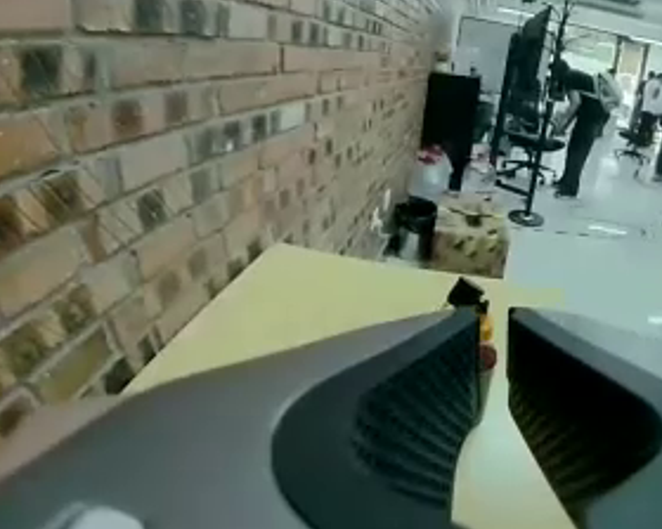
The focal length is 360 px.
[request] Estimate depth: pixel x=332, y=93.
[reply] 3 feet.
[request] between pixel x=518, y=107 and pixel x=317, y=105 which is further from camera
[reply] Pixel x=518, y=107, it's more distant.
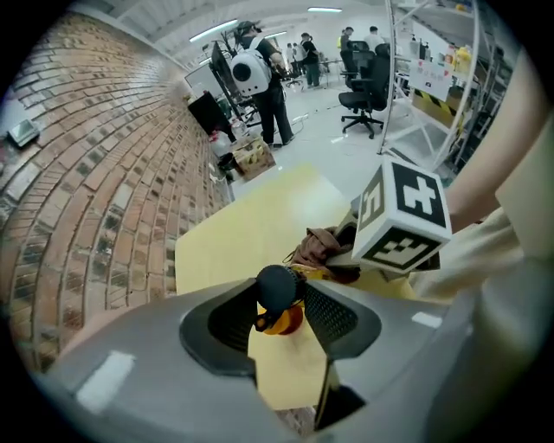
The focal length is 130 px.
[request] Estimate depth: pixel x=305, y=141.
[reply] 5 feet.
[request] between pixel x=241, y=181 and pixel x=285, y=296 which is further from camera
[reply] Pixel x=241, y=181, it's more distant.
